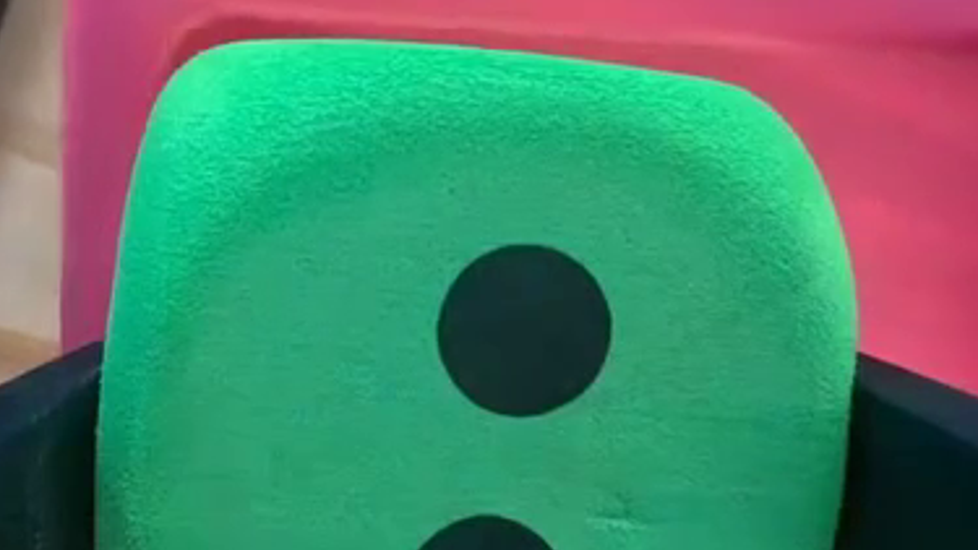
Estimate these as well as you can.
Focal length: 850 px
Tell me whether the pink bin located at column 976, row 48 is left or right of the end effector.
right
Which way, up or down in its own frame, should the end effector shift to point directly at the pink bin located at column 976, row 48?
up
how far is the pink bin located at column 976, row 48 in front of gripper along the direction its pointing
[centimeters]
12.4 centimeters
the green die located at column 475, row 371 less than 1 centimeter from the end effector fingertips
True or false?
false
